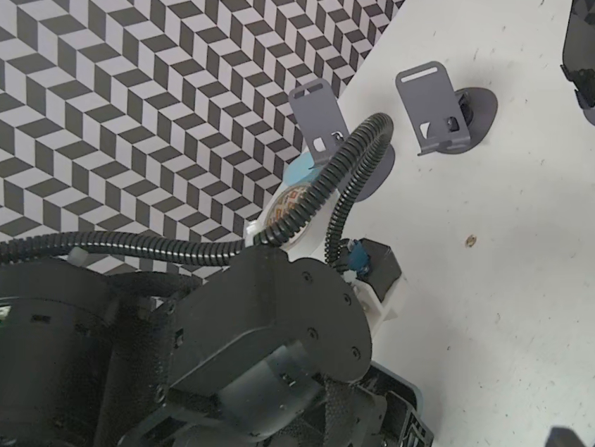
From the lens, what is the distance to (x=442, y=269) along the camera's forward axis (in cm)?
42.3

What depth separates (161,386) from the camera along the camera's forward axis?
0.196 m

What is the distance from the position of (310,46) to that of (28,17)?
33.6 centimetres

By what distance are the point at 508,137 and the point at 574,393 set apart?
0.763 feet

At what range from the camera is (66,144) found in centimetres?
61.8

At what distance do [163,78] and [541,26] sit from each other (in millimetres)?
462

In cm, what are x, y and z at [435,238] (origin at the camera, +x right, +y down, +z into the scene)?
(13.8, 1.5, 44.4)

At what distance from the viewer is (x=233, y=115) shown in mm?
695

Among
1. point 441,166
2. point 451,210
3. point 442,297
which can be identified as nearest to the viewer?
point 442,297

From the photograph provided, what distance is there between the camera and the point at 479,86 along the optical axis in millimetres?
488

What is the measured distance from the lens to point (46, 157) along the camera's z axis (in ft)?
2.016

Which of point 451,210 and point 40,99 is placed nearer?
point 451,210

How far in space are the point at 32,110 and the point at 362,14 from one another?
456mm

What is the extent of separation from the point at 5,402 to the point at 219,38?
0.553 meters

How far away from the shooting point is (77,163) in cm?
63.0

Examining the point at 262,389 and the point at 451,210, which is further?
the point at 451,210

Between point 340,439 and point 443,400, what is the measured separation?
0.459 ft

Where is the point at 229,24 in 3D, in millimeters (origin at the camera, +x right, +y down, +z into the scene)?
(-80, -248, 650)

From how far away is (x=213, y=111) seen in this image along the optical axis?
26.72 inches

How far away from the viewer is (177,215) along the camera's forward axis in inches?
27.84

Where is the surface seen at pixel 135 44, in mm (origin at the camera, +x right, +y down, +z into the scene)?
(-182, -200, 611)

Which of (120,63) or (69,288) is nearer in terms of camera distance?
(69,288)

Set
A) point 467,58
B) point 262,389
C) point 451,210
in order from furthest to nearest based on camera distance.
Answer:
point 467,58
point 451,210
point 262,389
